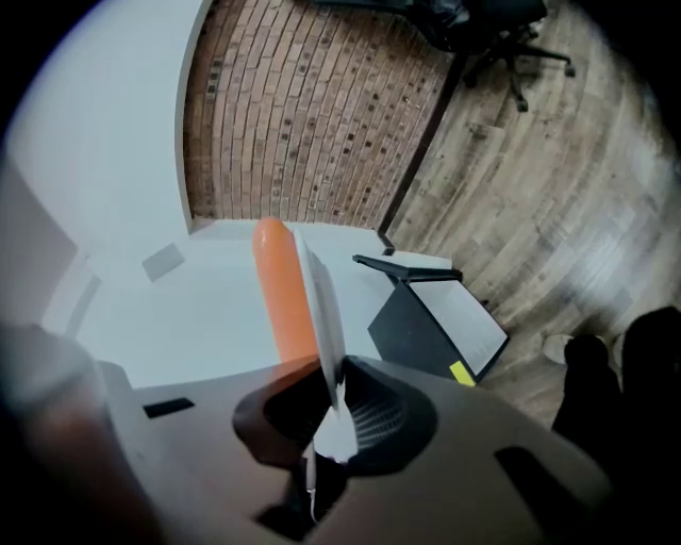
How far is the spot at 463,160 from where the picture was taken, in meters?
0.668 m
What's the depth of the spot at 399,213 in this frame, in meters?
1.170 m
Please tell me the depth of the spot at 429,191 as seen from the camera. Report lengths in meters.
0.909 m
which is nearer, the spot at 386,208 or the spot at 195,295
the spot at 195,295
